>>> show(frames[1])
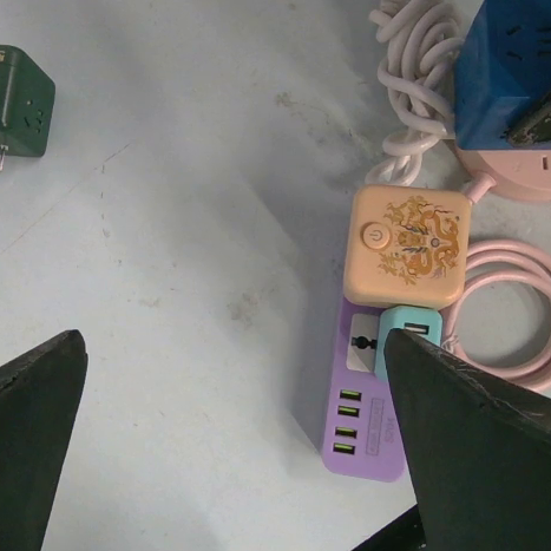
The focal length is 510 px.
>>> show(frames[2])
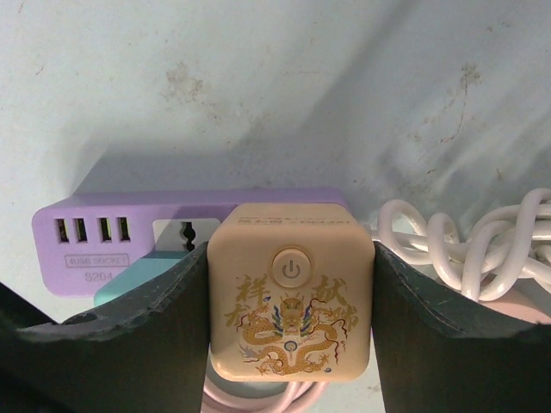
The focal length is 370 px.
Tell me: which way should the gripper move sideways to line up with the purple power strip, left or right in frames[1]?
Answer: right
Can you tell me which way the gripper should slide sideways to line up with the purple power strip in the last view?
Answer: left
